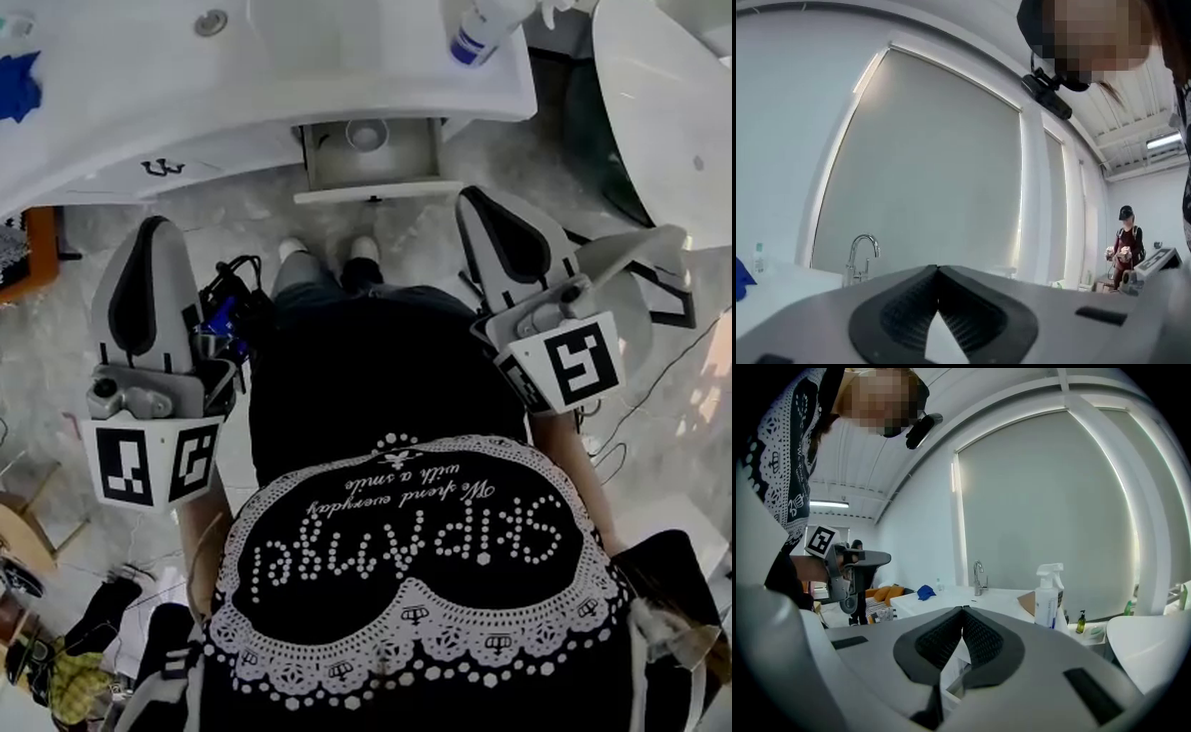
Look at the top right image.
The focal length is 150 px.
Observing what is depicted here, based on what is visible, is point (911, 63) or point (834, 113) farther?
point (911, 63)

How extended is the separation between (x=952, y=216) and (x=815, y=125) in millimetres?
974

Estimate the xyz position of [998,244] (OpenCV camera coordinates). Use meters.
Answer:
(0.292, 0.508, 1.219)

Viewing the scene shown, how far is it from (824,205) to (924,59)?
1.479 m

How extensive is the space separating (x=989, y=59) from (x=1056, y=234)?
213.1 centimetres

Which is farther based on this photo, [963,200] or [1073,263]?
[1073,263]

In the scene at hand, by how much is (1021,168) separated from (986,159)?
0.486m

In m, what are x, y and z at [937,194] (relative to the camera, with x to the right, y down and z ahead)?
(-0.172, 0.081, 1.008)

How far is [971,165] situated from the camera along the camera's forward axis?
122.0 cm

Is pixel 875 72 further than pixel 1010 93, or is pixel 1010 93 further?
pixel 1010 93

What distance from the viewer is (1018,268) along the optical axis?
1.303 metres

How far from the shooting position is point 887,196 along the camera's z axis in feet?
2.703

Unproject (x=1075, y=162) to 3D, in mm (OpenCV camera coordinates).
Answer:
(1692, -305, 2144)

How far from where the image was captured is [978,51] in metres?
1.377

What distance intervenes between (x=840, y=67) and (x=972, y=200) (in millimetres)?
1288

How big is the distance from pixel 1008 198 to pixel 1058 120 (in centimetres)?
155.0

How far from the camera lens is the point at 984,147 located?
1347 millimetres

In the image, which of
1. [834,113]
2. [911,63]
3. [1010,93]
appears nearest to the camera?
[834,113]

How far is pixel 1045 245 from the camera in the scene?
51.26 inches

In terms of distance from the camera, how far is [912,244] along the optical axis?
841mm

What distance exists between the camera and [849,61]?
698 millimetres

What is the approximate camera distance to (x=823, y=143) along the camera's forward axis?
548 millimetres

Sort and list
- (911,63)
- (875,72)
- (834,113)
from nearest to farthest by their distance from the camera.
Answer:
(834,113), (875,72), (911,63)
